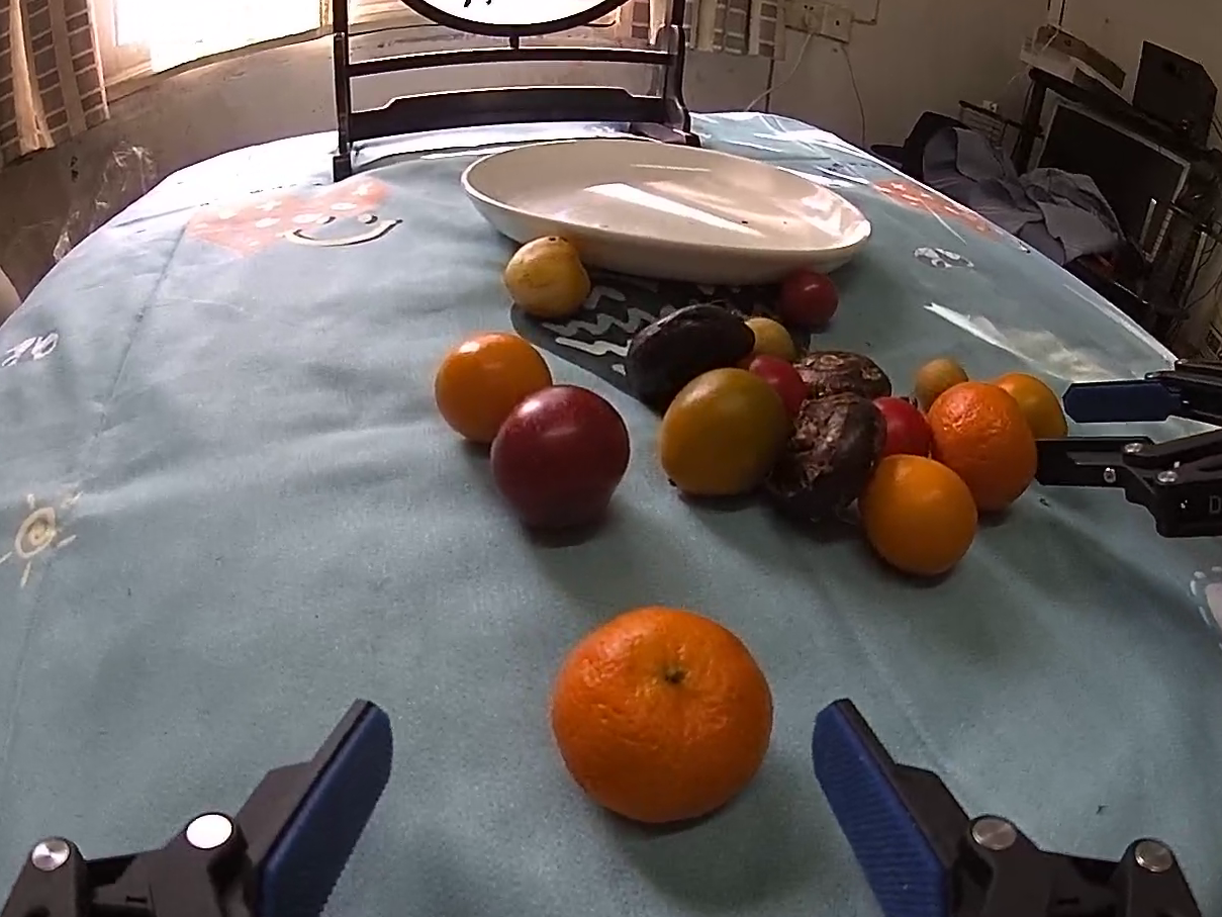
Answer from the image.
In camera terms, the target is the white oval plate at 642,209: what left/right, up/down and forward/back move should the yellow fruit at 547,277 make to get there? 0.051 m right; 0.104 m up; 0.117 m forward.
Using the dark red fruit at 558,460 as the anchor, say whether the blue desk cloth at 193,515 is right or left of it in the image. Left.
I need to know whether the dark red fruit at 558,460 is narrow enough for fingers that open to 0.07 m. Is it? Yes.
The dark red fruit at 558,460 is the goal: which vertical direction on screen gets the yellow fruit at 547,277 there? Down.
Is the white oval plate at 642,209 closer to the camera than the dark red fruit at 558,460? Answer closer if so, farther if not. Farther.
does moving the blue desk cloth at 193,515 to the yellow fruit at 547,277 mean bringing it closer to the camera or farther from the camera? Farther.
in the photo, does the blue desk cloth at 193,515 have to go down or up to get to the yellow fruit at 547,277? Up.
